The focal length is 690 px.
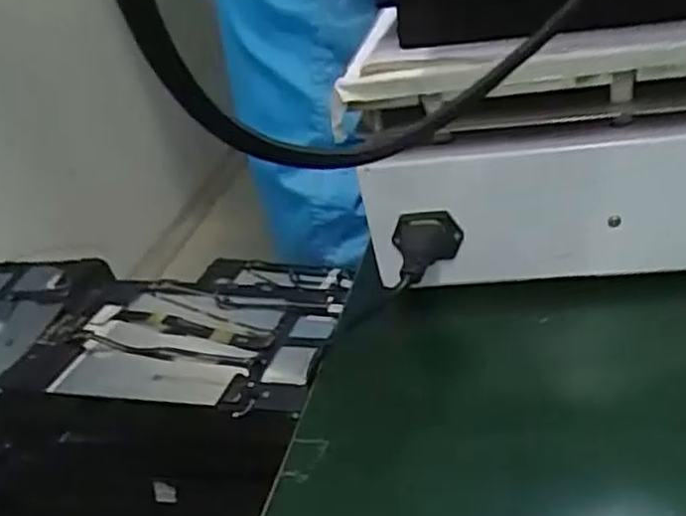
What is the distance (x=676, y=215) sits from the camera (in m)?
0.38

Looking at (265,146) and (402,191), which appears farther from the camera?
(402,191)

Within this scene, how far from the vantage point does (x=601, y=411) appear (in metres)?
0.43

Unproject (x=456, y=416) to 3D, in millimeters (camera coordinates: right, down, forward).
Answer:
(77, 108, 458)

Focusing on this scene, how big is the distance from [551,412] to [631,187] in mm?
160

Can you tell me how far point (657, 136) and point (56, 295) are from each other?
551mm

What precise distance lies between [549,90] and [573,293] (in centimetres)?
12.9

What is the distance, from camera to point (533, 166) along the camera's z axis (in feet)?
1.26

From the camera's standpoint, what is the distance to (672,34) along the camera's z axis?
0.34 m

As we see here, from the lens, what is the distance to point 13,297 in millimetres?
697

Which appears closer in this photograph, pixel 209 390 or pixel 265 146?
pixel 265 146

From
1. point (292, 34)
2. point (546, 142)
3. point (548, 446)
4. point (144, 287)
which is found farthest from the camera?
point (292, 34)

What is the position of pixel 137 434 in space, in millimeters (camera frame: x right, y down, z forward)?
(-140, 122, 483)

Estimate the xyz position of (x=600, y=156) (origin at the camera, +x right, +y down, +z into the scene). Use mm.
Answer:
(140, -55, 373)

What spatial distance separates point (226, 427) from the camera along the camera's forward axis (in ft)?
1.49

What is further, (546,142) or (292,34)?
(292,34)

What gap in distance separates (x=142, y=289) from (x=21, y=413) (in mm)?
148

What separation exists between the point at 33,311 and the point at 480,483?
0.45 metres

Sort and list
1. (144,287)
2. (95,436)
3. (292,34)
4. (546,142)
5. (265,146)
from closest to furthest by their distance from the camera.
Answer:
(265,146), (546,142), (95,436), (144,287), (292,34)

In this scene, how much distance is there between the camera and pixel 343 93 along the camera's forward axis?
0.39 meters

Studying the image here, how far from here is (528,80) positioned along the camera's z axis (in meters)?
0.36

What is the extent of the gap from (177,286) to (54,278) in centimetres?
16.2

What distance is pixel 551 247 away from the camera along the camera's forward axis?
1.339ft
